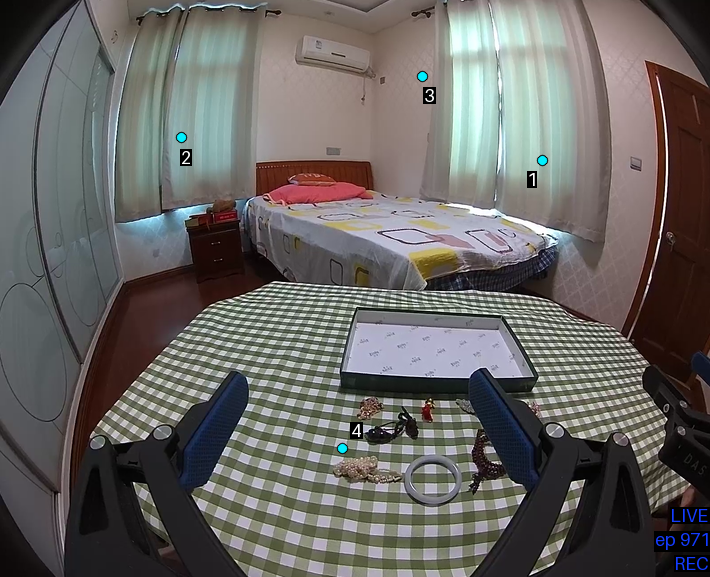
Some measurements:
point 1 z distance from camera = 1.4 meters
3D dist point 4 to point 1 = 2.0 meters
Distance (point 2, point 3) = 2.3 meters
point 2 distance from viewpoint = 1.7 meters
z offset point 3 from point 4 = 1.8 meters
